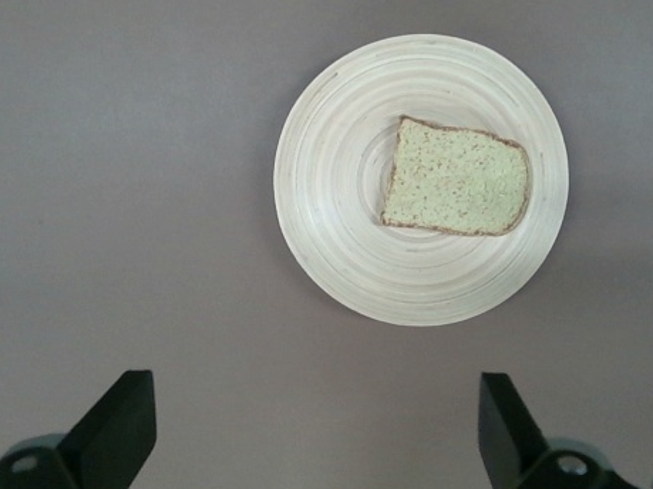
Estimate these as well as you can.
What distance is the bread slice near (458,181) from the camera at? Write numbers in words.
twenty-two inches

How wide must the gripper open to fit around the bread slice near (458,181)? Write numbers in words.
six inches

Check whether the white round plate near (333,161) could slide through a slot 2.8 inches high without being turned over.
yes

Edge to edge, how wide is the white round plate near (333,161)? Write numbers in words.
twelve inches

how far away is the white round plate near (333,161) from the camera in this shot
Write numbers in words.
twenty-three inches

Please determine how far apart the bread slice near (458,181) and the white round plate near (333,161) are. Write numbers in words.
five inches

